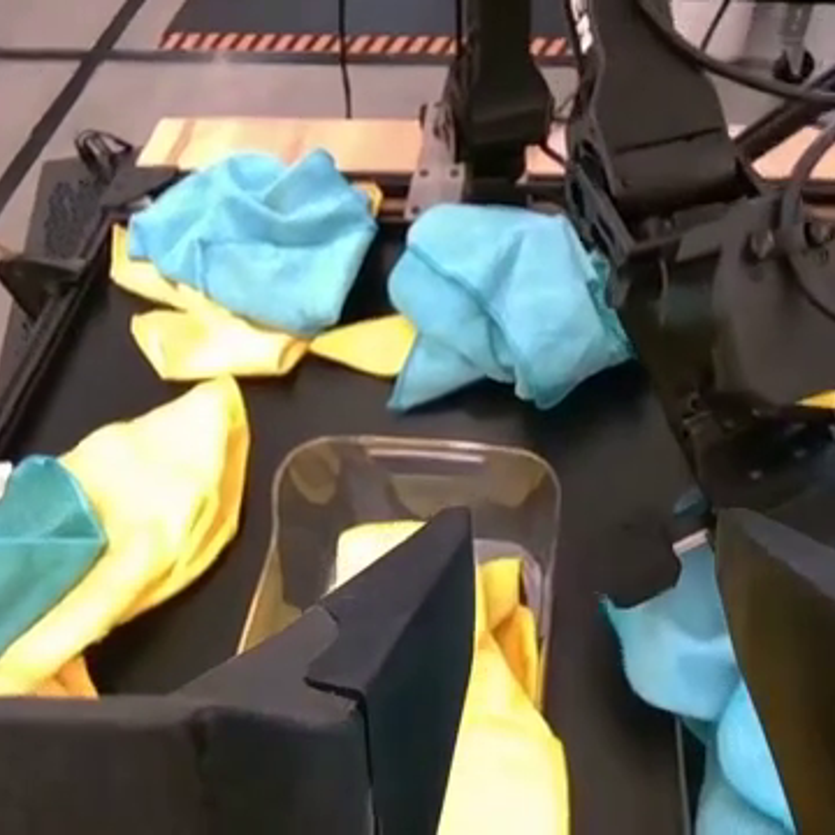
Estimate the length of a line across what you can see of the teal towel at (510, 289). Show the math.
Physical span ≈ 13.6 cm
Opposite edges: (510, 207), (510, 381)
Apparent span = 381 − 207 = 174 px
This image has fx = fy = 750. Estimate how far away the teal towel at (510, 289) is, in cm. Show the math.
Distance from the camera = focal length × physical span ÷ apparent span = 750 × 13.6 ÷ 174 = 58.6 cm
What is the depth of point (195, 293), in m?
0.635
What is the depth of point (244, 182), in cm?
65.4
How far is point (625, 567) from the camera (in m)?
0.387
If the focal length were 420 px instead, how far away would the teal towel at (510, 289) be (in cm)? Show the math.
Distance from the camera = focal length × physical span ÷ apparent span = 420 × 13.6 ÷ 174 = 32.8 cm
